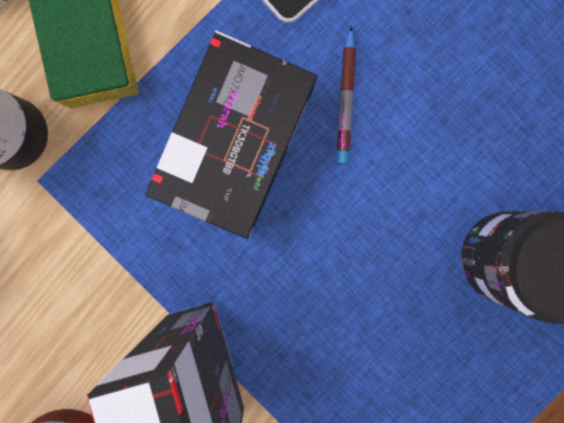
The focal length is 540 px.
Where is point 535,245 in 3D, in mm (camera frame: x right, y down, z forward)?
(163, 22, 346)

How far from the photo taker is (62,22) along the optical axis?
1.336 ft

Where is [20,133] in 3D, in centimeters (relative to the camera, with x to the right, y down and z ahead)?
(-19.0, -5.7, 39.8)

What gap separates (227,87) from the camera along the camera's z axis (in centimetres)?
38.3

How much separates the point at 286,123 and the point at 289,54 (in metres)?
0.092

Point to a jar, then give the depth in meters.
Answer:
(543, 264), 0.346 meters

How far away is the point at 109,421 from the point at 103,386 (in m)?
0.017

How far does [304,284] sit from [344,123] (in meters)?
0.136

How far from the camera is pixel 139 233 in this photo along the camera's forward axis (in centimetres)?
44.5

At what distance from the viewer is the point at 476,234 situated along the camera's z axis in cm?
42.4

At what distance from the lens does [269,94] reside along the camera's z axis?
0.383 metres

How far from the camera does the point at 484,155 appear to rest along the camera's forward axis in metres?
0.449

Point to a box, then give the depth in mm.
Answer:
(172, 414), 253 mm

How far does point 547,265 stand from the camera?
0.346 metres

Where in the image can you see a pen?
(345, 100)

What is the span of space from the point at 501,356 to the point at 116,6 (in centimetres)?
42.2

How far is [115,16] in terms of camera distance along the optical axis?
41.7 cm
